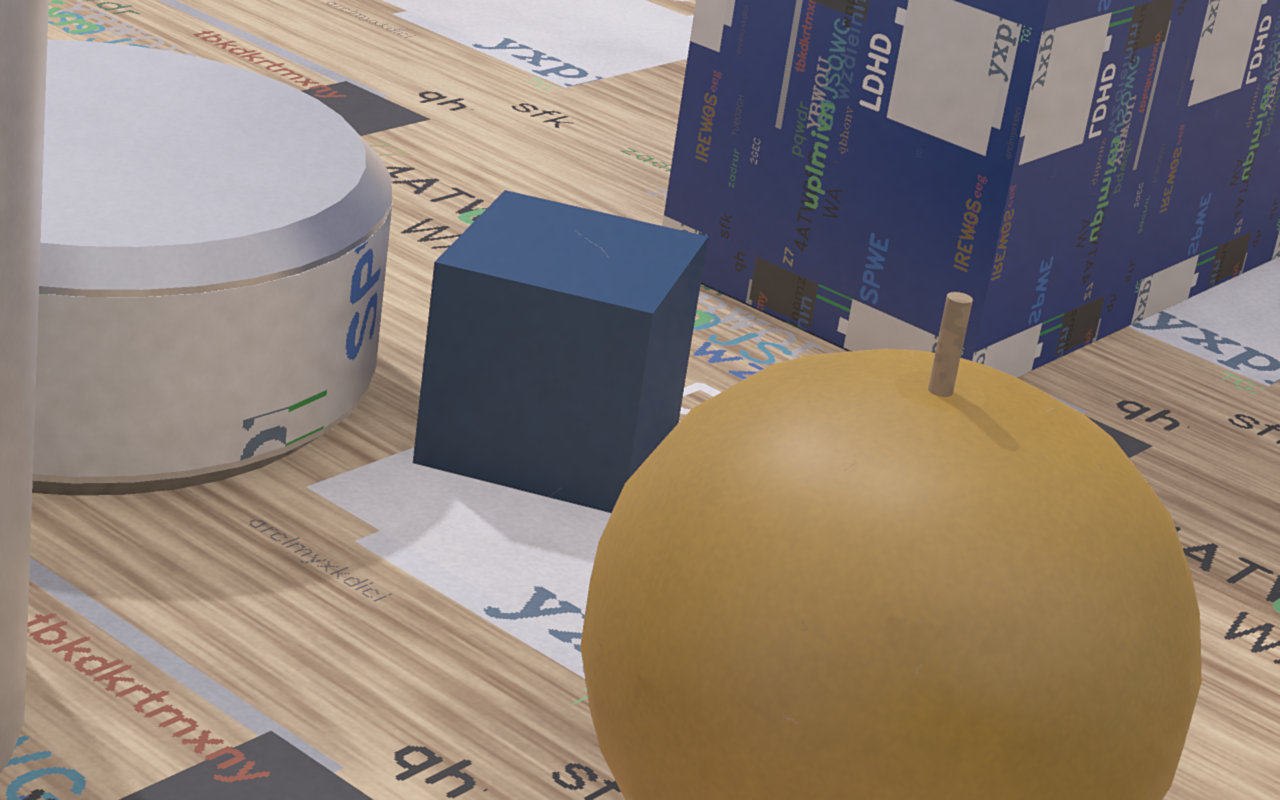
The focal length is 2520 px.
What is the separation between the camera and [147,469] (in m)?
0.322

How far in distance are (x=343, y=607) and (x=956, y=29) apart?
0.425 feet

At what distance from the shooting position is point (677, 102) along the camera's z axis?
1.626ft

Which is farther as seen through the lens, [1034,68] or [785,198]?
[785,198]

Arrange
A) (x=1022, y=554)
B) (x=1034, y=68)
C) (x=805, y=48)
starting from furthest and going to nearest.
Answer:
(x=805, y=48) > (x=1034, y=68) > (x=1022, y=554)

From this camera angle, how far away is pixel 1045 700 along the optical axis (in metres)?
0.232

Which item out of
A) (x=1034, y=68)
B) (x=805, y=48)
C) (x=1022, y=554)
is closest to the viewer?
(x=1022, y=554)

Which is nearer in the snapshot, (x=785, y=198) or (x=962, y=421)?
(x=962, y=421)

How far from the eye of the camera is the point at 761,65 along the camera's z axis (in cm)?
39.4

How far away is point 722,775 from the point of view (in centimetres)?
23.7

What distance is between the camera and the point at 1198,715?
313 millimetres

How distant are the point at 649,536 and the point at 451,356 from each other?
9.7cm

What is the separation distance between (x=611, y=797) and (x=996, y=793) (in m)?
0.061

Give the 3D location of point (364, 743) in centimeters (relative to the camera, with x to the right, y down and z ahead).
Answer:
(-3.1, 3.9, 28.3)

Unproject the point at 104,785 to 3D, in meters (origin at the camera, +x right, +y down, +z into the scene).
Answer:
(-0.057, 0.041, 0.270)

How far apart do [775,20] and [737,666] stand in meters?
0.177

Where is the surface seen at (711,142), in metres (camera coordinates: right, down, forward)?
(0.011, -0.041, 0.405)

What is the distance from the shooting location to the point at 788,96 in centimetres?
39.2

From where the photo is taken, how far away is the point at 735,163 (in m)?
0.403

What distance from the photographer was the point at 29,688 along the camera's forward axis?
28.4 cm

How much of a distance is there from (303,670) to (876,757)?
0.089 meters
